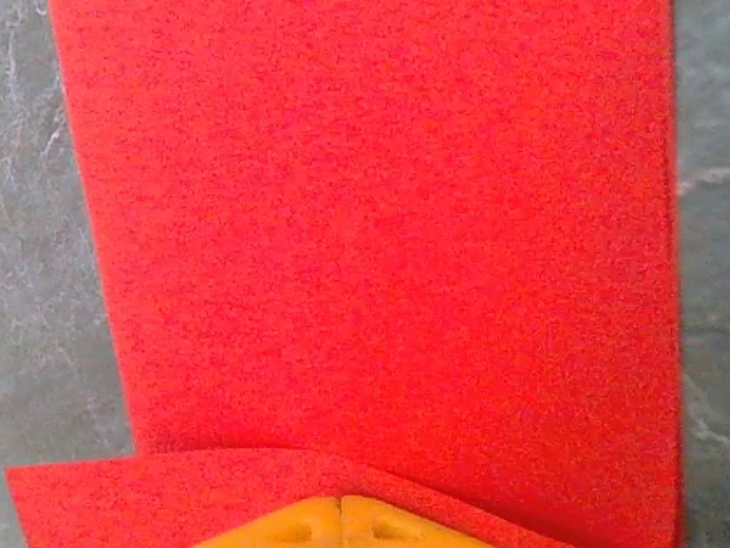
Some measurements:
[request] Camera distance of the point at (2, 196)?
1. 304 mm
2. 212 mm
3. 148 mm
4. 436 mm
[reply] 3
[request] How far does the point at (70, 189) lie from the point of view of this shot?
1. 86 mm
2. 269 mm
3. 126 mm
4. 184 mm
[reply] 3
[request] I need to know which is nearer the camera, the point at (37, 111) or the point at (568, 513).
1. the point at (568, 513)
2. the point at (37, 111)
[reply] 1
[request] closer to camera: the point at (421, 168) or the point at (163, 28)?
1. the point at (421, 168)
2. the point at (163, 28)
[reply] 1
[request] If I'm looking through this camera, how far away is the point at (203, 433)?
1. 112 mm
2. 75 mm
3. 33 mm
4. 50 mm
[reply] 1
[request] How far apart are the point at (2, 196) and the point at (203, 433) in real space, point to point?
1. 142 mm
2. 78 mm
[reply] 2
